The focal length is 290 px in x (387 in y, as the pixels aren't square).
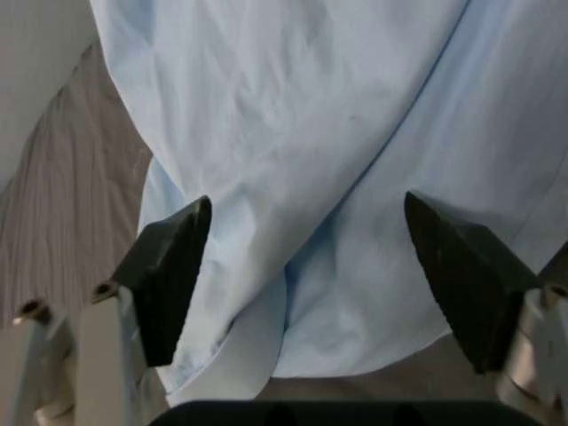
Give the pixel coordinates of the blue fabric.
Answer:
(337, 161)

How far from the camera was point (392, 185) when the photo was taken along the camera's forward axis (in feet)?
0.437
